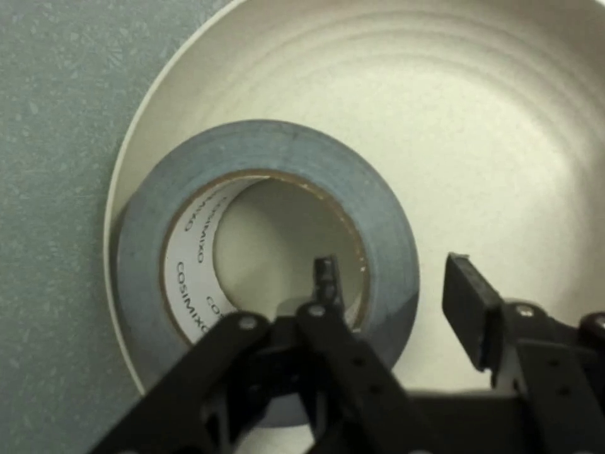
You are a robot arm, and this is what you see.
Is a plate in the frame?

Yes

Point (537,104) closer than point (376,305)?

No

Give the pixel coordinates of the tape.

(271,143)

